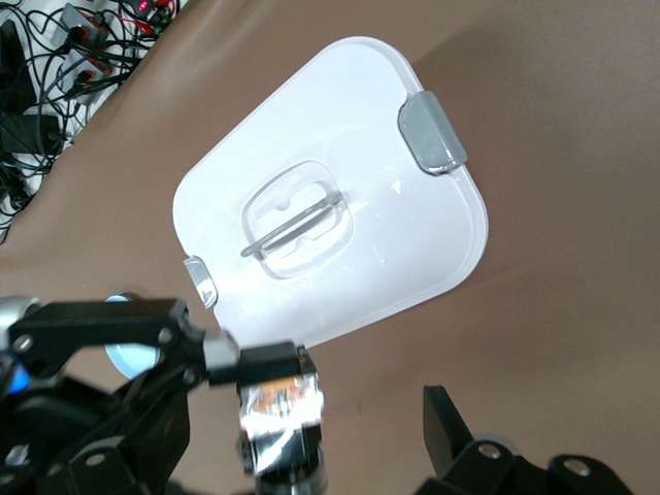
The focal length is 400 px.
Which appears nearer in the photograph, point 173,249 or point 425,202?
point 425,202

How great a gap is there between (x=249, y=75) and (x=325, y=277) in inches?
13.51

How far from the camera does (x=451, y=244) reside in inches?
12.88

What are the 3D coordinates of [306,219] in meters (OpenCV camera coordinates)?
(-0.025, -0.029, 0.391)

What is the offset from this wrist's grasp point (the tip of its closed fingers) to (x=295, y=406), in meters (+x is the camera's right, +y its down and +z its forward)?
(-0.011, 0.036, 0.077)

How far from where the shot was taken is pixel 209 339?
0.246 m

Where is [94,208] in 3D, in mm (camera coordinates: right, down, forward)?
(-488, -83, 812)

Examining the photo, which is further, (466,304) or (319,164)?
(466,304)

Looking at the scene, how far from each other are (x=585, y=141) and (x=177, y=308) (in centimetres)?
40.0

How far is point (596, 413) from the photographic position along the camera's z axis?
429 millimetres

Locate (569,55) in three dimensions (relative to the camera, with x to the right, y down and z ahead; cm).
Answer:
(23.1, -18.8, 38.4)

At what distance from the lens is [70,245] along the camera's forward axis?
88.1 centimetres

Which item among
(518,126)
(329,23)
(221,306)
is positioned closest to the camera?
(518,126)

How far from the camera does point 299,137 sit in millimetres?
377

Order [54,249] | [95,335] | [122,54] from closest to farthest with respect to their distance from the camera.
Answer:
[95,335] → [122,54] → [54,249]

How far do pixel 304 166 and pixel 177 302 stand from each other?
19.0cm

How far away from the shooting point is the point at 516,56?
406 millimetres

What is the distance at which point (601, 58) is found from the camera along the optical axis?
0.372 metres

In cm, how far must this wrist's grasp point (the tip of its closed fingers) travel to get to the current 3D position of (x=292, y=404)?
8.6

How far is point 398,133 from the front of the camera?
0.328 m

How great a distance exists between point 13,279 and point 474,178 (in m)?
1.181

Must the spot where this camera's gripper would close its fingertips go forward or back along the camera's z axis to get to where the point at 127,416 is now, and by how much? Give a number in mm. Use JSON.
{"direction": "forward", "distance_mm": 47}

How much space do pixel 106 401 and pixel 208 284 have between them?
0.247 m

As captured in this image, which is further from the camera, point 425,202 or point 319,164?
point 319,164

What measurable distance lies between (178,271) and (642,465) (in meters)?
0.698

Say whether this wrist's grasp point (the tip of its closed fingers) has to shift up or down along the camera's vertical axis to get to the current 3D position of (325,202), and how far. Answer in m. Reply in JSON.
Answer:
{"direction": "up", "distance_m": 0.101}

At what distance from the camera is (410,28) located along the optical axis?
0.450 m
